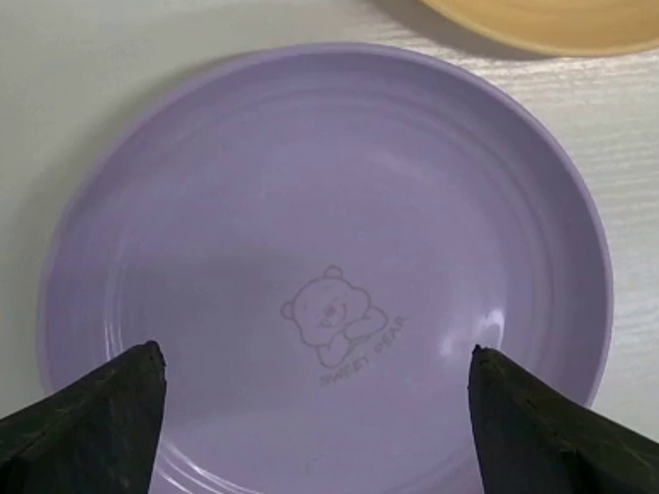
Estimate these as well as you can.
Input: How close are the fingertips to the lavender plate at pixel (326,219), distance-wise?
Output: 9.6 cm.
